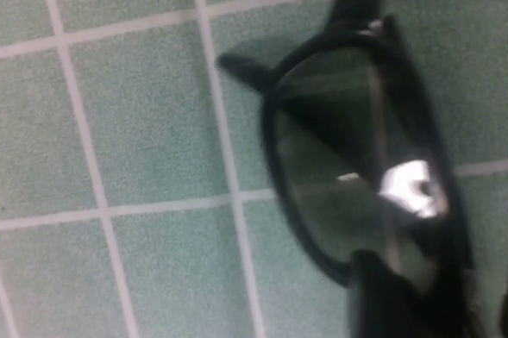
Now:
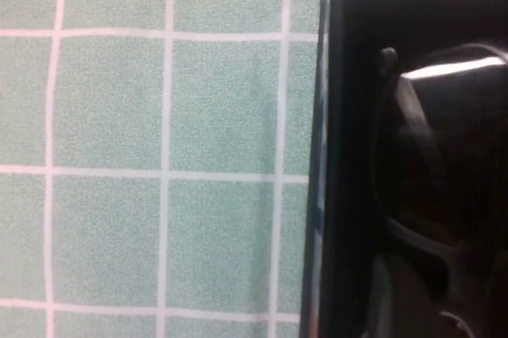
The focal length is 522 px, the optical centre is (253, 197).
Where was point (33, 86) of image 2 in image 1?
out of view
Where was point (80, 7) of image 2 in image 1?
out of view
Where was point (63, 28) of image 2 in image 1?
out of view
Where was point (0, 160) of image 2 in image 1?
out of view
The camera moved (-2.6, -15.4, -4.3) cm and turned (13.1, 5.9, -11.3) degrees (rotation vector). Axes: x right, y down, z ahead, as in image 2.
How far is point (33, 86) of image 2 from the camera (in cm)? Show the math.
Same point in image 1: out of view, so can't triangulate
Depth ≈ 20.2 cm
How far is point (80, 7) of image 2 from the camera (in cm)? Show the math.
Same point in image 1: out of view, so can't triangulate
Depth ≈ 20.0 cm
